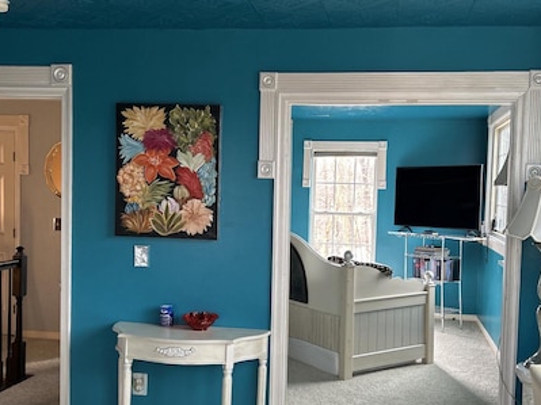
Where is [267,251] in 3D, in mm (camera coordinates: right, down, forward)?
(-12, 261, 3176)

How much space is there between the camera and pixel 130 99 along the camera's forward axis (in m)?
3.29

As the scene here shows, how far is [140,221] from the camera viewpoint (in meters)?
3.26

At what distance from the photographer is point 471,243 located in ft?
21.3

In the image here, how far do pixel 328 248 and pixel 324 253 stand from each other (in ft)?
0.27

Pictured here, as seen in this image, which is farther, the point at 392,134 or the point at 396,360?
the point at 392,134

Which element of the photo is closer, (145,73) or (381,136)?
(145,73)

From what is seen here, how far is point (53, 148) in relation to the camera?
561 centimetres

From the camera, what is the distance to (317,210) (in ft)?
23.5

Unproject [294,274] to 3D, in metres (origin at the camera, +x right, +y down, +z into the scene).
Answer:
(0.21, 0.61, 5.01)

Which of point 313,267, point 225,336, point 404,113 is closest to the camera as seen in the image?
point 225,336

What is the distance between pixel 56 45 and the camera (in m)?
3.34

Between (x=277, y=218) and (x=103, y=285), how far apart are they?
3.40 feet

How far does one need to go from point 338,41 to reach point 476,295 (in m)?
4.36

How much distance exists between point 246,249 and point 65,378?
126 centimetres

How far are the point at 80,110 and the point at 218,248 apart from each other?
106 centimetres

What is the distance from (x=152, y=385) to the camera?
329 centimetres

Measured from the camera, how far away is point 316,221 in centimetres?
716

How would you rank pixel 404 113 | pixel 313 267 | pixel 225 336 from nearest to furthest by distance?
pixel 225 336
pixel 313 267
pixel 404 113

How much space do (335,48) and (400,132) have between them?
3.90 meters

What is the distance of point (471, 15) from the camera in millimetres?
2785

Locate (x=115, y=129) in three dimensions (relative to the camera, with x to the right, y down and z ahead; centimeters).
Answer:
(-83, -39, 329)
